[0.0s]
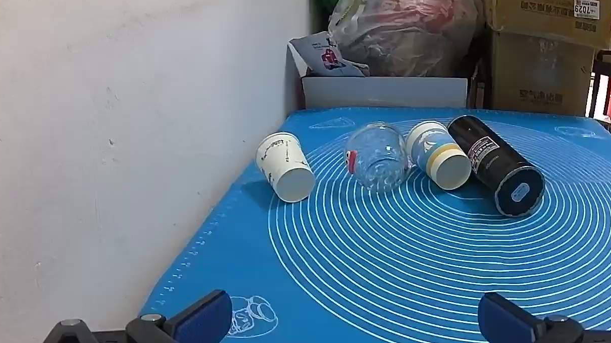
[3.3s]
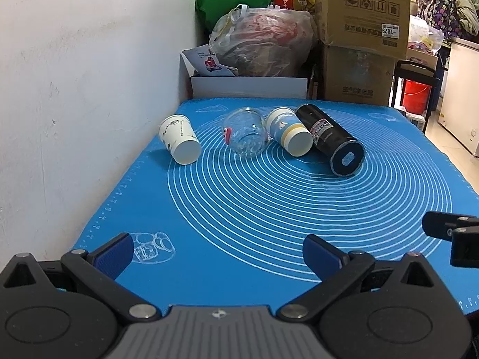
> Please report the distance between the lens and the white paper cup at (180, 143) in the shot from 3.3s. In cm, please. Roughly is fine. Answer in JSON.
{"estimate_cm": 42}
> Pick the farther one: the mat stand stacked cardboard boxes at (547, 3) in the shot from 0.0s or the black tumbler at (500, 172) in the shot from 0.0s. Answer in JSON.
{"estimate": "mat stand stacked cardboard boxes"}
